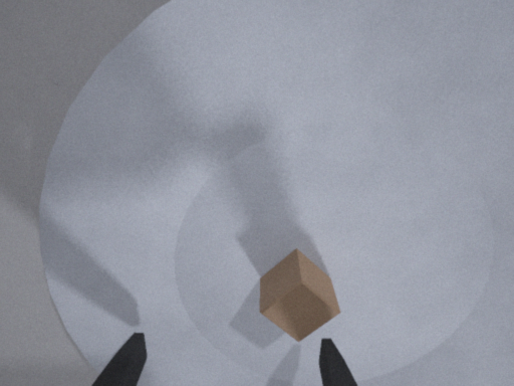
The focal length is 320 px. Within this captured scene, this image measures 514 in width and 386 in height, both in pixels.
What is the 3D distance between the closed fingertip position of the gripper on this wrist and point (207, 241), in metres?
0.050

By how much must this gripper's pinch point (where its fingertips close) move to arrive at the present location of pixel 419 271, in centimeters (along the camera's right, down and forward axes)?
(8.4, -3.4, 0.0)

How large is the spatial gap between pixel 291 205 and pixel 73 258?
0.094 metres

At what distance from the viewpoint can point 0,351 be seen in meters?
0.177

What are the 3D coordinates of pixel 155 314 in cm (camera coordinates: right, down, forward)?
(-4.8, 5.7, 15.3)

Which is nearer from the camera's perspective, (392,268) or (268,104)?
(268,104)

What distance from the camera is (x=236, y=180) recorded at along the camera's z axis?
129 mm

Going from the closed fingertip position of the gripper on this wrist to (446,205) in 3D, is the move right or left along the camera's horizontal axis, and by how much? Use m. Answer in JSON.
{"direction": "right", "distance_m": 0.088}

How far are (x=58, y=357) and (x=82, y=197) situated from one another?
0.366ft

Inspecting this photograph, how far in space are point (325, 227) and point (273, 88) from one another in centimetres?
6.2

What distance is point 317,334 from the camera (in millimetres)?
161

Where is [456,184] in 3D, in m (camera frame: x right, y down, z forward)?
(0.079, -0.003, 0.128)

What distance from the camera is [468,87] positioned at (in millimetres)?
108

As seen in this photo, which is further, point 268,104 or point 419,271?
point 419,271

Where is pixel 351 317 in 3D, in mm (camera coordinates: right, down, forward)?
(46, 60, 156)

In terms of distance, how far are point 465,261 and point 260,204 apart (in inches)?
3.72

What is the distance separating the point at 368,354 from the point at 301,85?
0.138 m

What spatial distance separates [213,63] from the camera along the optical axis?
105 millimetres

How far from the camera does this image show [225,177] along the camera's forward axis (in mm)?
129

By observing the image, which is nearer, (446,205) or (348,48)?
(348,48)

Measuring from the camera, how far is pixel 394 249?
14.1 cm

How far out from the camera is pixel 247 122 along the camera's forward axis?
0.386ft

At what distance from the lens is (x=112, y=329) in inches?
5.98

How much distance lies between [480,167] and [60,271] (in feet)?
0.575
